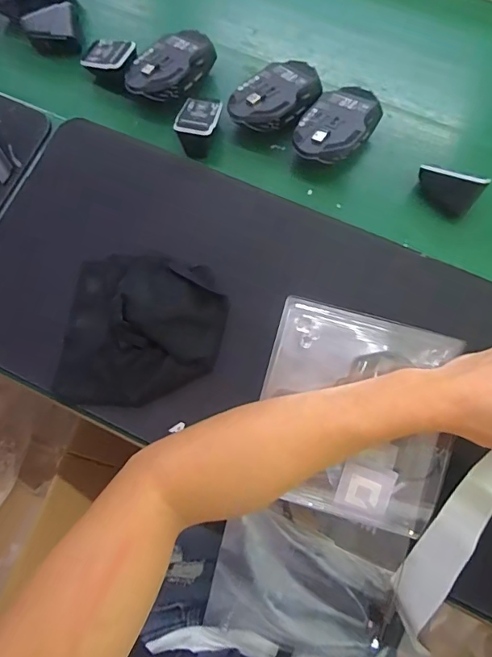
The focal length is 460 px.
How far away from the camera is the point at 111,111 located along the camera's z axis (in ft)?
1.931

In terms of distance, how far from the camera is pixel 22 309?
49.2 centimetres

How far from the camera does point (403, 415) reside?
1.079 ft

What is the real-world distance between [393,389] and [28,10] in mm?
610

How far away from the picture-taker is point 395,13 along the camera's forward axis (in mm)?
579

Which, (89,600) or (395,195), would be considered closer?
(89,600)

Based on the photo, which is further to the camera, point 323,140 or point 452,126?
point 452,126

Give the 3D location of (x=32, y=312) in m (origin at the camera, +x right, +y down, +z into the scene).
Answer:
(-0.230, -0.017, 0.491)

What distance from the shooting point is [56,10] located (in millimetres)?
556

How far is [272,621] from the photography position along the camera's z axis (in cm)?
45.3

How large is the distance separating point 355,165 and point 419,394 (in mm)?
314

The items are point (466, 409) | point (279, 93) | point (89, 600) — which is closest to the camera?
point (89, 600)

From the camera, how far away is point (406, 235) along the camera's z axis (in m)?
0.513

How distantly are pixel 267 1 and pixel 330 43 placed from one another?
106mm

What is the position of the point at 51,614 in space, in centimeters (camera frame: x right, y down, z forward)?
(-11.4, 16.8, 26.7)

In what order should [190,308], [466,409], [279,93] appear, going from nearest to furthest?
[466,409], [190,308], [279,93]

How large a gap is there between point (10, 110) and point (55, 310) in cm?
25.3

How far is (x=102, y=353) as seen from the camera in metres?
0.470

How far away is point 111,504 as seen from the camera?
32.9cm

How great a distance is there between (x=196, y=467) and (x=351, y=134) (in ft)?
1.242

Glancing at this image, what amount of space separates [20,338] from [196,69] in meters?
0.365

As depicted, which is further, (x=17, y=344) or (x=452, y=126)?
(x=452, y=126)

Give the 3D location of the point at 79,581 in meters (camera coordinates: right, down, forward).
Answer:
(-0.104, 0.158, 0.284)
